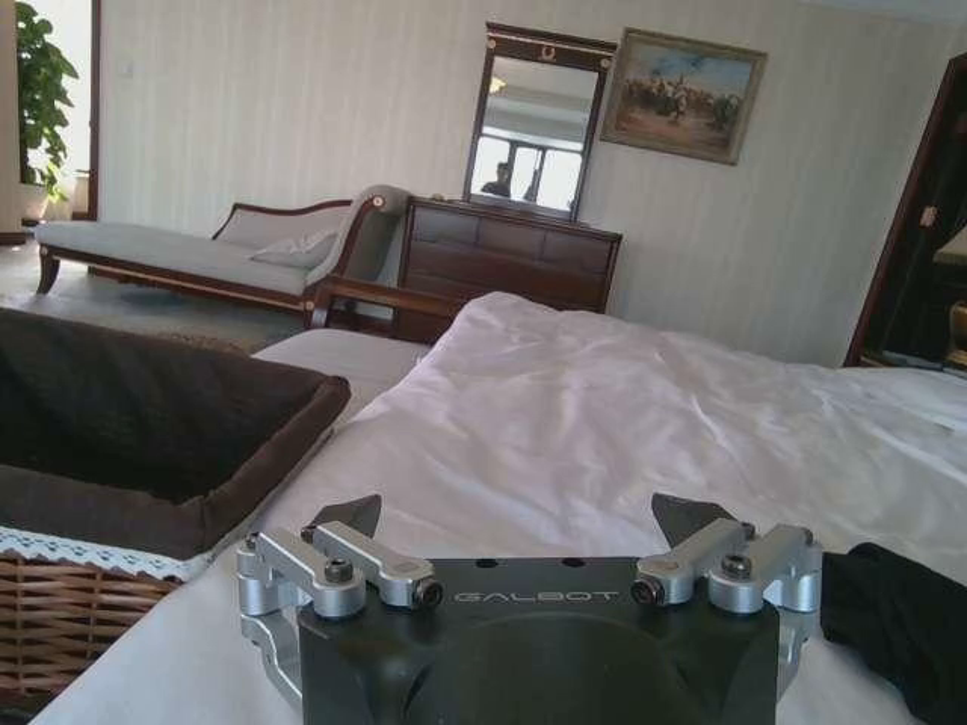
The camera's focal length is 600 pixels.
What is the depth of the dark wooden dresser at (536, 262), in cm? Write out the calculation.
Real size: about 112.9 cm
Opposite edges: (404, 242), (612, 274)
Size in the image = sqrt((612 - 404)^2 + (274 - 242)^2) = 210 px
Distance = focal length * real size / size in the image = 600 * 112.9 / 210 = 322.6 cm
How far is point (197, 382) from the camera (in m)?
0.64
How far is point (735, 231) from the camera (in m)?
3.54
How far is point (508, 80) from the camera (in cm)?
341.5
